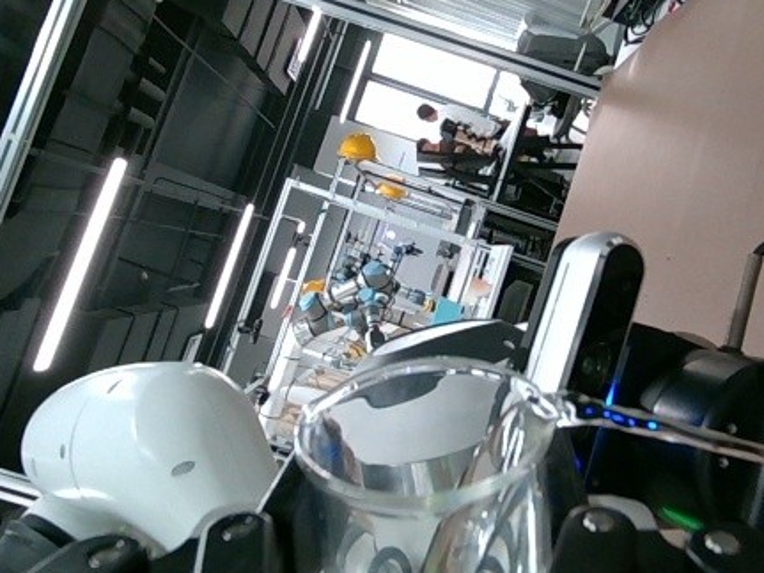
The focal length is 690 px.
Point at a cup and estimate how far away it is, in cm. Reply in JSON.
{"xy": [420, 455], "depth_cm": 15.8}
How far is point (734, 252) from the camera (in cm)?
59.2
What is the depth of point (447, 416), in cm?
16.2
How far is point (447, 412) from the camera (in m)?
0.162
